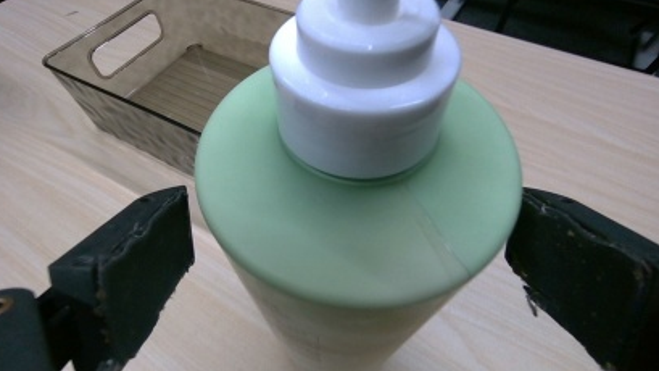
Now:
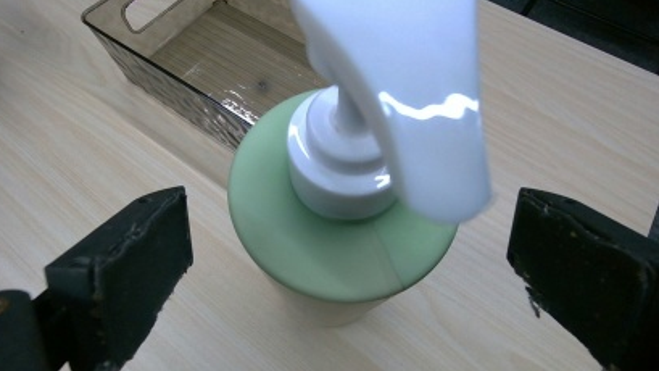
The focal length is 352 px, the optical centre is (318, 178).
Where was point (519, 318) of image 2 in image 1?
[572, 344]
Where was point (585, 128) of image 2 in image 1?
[586, 128]
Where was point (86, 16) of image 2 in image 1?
[48, 60]
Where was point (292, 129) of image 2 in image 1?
[278, 51]
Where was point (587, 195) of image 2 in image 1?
[608, 196]
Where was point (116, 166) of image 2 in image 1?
[82, 220]
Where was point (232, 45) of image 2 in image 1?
[209, 85]
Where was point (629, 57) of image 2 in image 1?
hidden
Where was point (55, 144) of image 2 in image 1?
[12, 202]
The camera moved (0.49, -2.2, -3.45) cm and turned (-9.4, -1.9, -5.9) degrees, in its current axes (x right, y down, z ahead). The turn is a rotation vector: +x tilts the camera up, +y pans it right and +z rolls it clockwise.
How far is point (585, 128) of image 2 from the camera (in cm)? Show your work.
In image 1: (586, 128)
Lens distortion: small
With the camera's turn undone = (586, 128) rotated by (9.4, 1.9, 5.9) degrees = (621, 96)
Shift in x = 621 − 585 = 36 px
Pixels from centre = 621 − 318 = 303 px
Depth = (focal length × move right − pixels from centre × move ahead) / shift = (352 × 0.49 − 303 × (-3.45)) / 36 = (172.48 − (-1045.35)) / 36 = 1217.83 / 36 = 33.8 cm
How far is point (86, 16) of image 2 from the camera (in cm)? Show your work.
In image 1: (48, 60)
Lens distortion: small
With the camera's turn undone = (48, 60) rotated by (9.4, 1.9, 5.9) degrees = (63, -34)
Shift in y = -34 − 16 = -50 px
Pixels from centre = -34 − 178 = -212 px
Depth = (focal length × move down − pixels from centre × move ahead) / shift = (352 × (-2.2) − (-212) × (-3.45)) / (-50) = (-774.4 − 731.4) / (-50) = -1505.8 / (-50) = 30.1 cm
